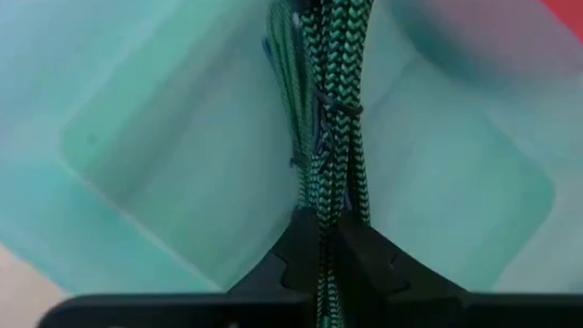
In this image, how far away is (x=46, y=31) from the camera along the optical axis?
0.179 m

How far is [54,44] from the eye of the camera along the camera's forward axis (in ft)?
0.589

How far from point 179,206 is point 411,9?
16.2cm

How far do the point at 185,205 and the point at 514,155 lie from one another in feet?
0.622

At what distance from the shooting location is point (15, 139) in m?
0.179

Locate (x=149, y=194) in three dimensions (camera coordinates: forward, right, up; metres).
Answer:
(0.186, -0.075, -0.016)

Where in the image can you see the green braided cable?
(336,96)

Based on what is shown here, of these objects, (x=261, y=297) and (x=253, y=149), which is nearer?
(x=261, y=297)

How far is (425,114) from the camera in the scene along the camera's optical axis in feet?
0.641

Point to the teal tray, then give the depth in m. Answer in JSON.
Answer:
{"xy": [162, 153], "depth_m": 0.186}

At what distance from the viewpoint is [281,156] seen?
0.191 meters

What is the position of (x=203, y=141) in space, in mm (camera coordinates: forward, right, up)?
(188, -47, 12)

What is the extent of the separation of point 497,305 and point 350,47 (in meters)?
0.078

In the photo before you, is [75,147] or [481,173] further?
[481,173]

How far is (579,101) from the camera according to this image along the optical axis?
20.8 cm

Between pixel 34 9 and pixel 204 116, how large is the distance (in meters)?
0.101

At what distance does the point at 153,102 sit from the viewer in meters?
0.184

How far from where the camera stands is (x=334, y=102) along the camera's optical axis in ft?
0.327

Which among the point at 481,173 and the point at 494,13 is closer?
the point at 494,13
